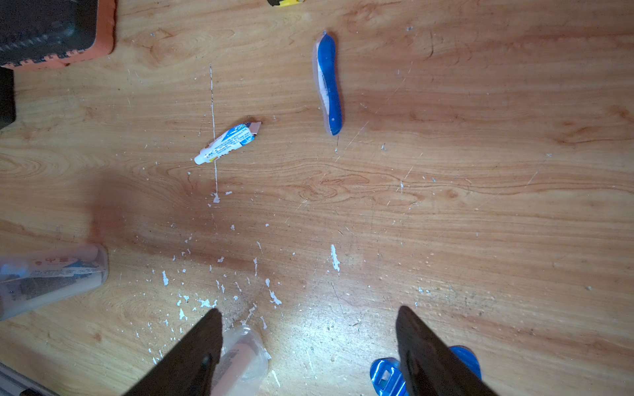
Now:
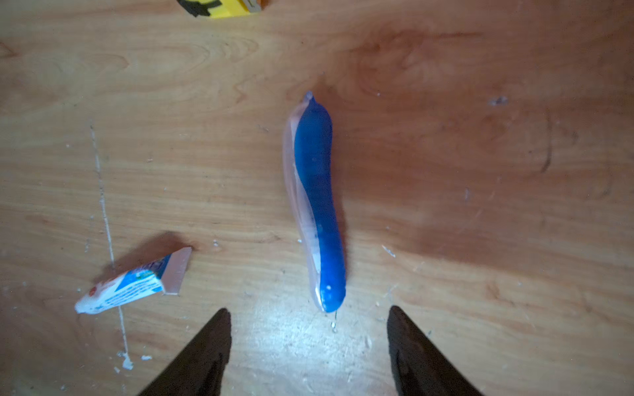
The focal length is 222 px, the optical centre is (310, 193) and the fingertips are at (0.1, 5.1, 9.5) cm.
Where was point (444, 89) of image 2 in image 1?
[386, 26]
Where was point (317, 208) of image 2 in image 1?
[328, 82]
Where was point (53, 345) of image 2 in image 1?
[170, 198]
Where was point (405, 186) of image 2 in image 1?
[370, 72]
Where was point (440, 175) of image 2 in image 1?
[386, 65]
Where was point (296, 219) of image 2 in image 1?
[317, 90]
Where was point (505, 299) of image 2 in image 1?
[419, 119]
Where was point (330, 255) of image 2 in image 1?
[333, 103]
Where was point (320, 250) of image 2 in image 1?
[329, 101]
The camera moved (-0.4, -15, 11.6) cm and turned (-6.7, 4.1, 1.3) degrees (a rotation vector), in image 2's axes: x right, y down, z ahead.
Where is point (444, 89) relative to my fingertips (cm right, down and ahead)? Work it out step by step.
Same point in image 1: (386, 26)
Lens distortion: small, but non-square pixels can throw off triangulation
Depth by eye ≈ 10.9 cm
Right of the camera ≈ 6.6 cm
Down from the camera ≈ -4.8 cm
From the fingertips = (right, down, depth) - fingertips = (6.6, -4.8, 10.9) - (0.1, 5.1, 9.5) = (6.5, -9.9, 1.4) cm
Between the fingers? no
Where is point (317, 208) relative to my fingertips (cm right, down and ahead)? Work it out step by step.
Same point in image 1: (328, 82)
Lens distortion: small, but non-square pixels can throw off triangulation
Depth by eye ≈ 11.4 cm
Right of the camera = (x - centre x) · depth / focal length = (317 - 310) · 11.4 / 222 = 0.4 cm
Down from the camera = (y - centre y) · depth / focal length = (208 - 193) · 11.4 / 222 = 0.8 cm
From the fingertips = (right, down, depth) - fingertips = (0.4, 0.8, 11.4) - (0.1, 5.1, 9.5) = (0.3, -4.3, 1.9) cm
Between the fingers? no
